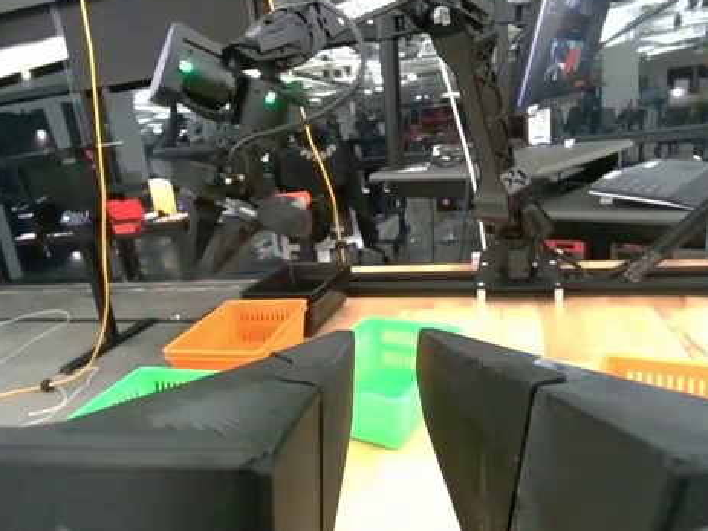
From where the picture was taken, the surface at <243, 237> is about 0.536 m away.
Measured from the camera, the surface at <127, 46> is 2.970 m away.
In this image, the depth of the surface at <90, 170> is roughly 2.121 m.
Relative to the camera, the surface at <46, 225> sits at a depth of 2.232 m.
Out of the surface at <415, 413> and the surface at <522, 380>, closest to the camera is the surface at <522, 380>.
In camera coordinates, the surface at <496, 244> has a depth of 0.762 m.
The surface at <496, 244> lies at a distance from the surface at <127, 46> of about 3.023 m.
